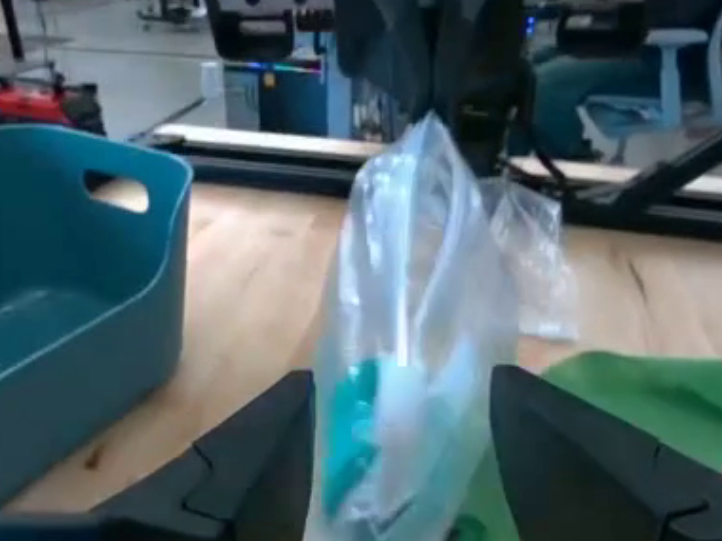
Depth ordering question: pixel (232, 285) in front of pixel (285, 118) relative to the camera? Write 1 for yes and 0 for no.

1

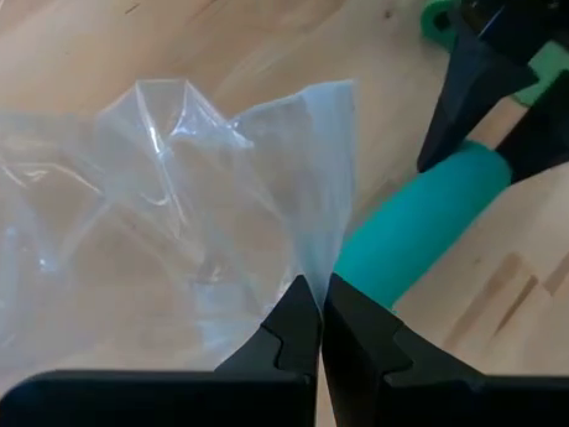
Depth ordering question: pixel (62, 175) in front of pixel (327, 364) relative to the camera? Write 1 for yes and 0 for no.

0

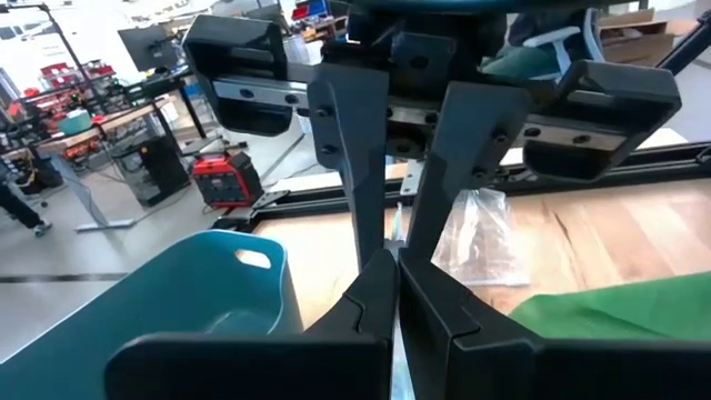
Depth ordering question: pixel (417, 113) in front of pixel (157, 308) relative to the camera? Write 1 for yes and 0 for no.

1

